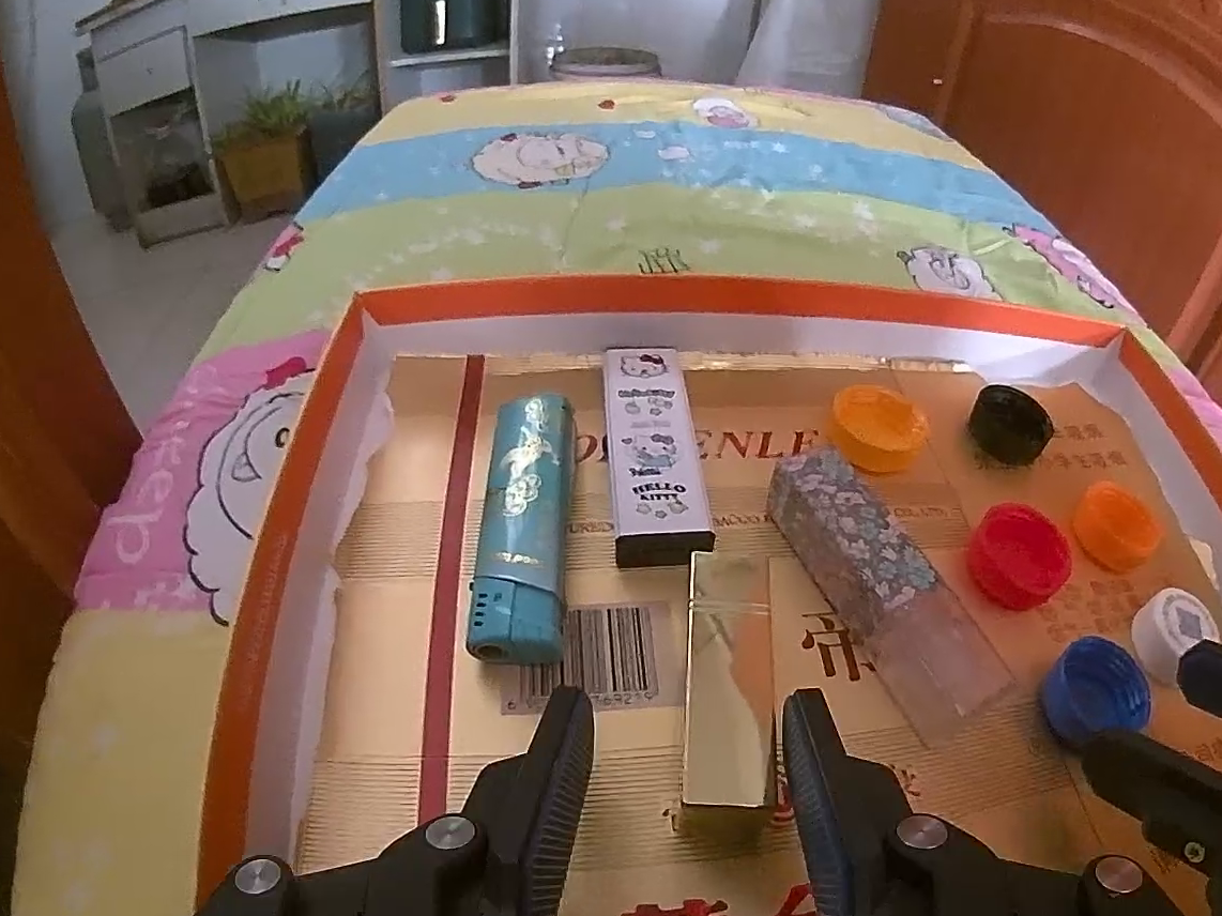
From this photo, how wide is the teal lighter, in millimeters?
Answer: 22 mm.
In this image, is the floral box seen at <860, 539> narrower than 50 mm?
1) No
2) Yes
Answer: 2)
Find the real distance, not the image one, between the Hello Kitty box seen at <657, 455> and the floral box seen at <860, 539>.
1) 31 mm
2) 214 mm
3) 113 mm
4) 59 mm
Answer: 4)
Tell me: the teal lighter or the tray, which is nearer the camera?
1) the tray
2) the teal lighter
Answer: 1)
